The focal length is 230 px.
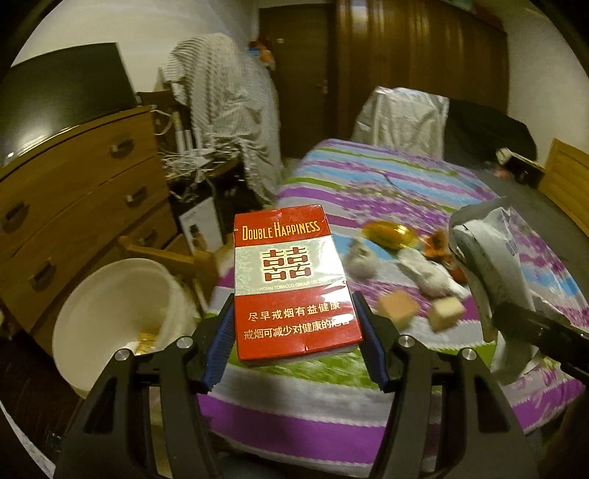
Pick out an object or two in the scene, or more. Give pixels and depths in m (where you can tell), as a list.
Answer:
- red Double Happiness cigarette carton (293, 280): 0.108 m
- white bucket (110, 317): 0.311 m
- wooden dresser (74, 195)
- striped bedspread (405, 184): 0.704 m

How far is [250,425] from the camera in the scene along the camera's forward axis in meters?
0.163

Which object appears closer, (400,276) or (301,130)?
(400,276)

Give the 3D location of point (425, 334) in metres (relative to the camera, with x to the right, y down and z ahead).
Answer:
(0.166, 0.117, 0.241)

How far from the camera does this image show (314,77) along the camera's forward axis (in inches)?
82.62

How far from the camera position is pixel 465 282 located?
314 millimetres

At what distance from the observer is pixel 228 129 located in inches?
47.63

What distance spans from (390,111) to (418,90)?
68.4cm

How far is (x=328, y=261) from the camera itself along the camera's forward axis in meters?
0.115

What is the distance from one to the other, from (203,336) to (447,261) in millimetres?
385

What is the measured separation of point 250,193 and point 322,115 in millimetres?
1634

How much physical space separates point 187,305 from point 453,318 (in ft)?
1.193

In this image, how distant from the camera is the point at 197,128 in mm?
1182

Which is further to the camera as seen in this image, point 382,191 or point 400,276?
point 382,191

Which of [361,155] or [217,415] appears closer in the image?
[217,415]

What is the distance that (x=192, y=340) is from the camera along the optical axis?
7.5cm

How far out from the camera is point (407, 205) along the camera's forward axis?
0.556 metres

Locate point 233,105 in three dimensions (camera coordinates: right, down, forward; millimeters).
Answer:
(-392, -855, 1175)
